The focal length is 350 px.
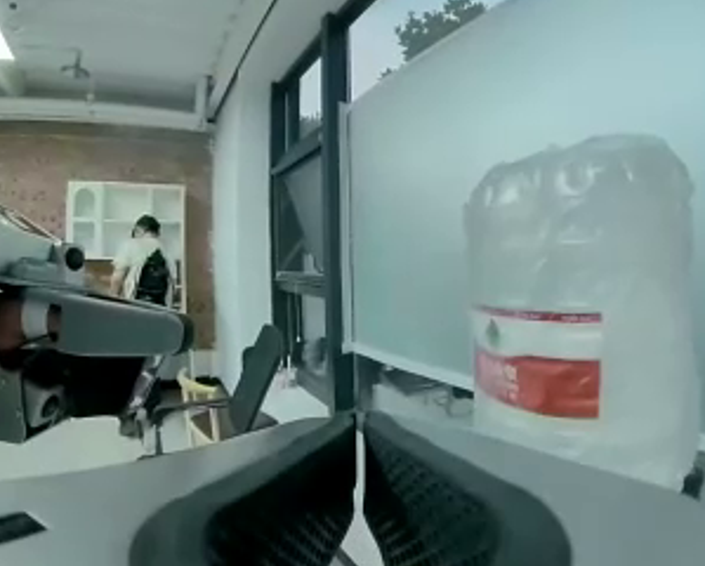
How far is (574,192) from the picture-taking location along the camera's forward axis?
280mm

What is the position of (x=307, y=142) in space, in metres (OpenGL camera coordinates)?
(-0.270, 0.831, -1.992)

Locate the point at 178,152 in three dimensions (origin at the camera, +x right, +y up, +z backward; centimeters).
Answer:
(-168.5, 122.4, -305.5)

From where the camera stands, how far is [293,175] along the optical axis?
91.89 inches

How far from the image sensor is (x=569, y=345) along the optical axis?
0.287 m

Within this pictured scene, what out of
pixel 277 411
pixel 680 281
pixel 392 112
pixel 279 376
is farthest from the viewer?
pixel 279 376

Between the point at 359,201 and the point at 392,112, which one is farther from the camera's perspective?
the point at 359,201

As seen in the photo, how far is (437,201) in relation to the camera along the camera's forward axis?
1250 mm

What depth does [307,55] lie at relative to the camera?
2082mm

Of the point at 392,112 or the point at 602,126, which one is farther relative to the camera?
the point at 392,112

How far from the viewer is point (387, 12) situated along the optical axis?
1.399m

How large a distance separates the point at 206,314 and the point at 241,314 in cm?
89.2

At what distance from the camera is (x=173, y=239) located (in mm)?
2969

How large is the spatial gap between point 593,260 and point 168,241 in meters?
3.266

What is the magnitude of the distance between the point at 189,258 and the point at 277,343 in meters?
2.373

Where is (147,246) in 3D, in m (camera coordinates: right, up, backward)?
(-1.732, 0.278, -2.751)

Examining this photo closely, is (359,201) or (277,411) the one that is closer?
(359,201)

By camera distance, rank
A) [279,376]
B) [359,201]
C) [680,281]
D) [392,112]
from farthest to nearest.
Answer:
[279,376], [359,201], [392,112], [680,281]

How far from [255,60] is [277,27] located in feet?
1.463

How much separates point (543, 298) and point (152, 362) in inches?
12.80

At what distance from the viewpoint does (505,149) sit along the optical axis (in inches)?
37.88

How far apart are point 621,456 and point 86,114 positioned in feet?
12.173

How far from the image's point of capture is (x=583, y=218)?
27.7cm
